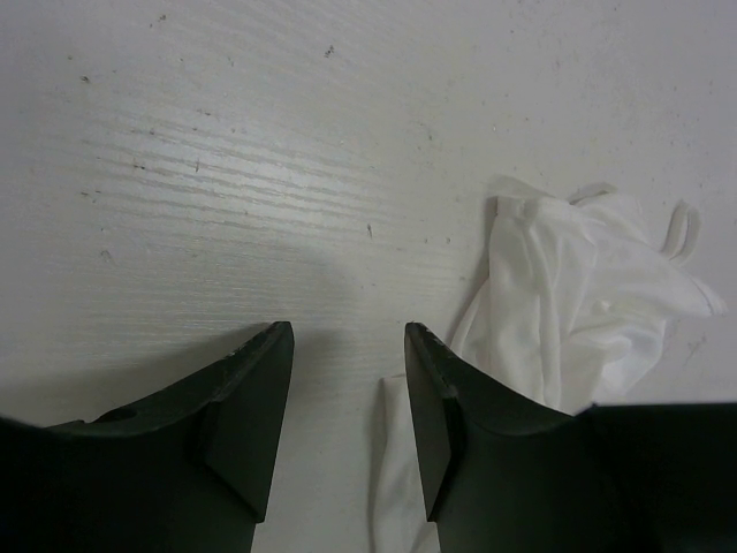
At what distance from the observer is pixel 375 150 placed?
0.172 metres

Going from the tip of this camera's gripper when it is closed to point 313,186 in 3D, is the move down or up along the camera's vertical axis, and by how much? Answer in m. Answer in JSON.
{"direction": "up", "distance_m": 0.050}

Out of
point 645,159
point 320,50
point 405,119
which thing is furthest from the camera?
point 645,159

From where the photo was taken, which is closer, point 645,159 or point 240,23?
point 240,23

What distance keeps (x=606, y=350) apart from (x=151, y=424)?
8.75 inches

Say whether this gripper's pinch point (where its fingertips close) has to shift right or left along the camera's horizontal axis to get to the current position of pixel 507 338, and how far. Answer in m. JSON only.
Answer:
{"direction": "right", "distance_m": 0.069}

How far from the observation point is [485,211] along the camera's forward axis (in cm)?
21.3

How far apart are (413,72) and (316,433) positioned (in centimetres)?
14.6

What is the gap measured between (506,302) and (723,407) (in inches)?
6.75

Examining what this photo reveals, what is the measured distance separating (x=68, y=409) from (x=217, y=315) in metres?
0.046

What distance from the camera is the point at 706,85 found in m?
0.369

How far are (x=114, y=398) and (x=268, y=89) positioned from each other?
0.105 m

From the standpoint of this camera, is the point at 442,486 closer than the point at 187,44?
Yes

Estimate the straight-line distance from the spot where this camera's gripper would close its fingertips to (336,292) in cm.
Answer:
2.1

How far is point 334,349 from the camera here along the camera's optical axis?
0.548 ft

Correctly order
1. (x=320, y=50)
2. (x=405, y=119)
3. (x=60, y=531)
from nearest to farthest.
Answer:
(x=60, y=531) → (x=320, y=50) → (x=405, y=119)

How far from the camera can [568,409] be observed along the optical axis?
0.669 ft

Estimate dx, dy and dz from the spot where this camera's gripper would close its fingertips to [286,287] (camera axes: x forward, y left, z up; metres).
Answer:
(0.004, 0.020, 0.015)

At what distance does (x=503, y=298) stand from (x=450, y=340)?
0.030 meters

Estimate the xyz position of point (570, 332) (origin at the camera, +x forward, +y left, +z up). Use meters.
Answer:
(0.227, -0.107, -0.025)

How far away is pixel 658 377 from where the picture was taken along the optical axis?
352 mm

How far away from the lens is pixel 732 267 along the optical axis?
44.6 centimetres

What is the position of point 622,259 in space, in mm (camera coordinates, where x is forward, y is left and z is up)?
(244, -144, 13)

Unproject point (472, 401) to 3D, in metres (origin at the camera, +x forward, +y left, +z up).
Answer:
(0.081, -0.020, -0.021)

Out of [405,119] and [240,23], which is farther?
[405,119]

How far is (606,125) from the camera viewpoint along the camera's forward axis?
0.901 feet

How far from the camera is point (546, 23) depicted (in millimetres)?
231
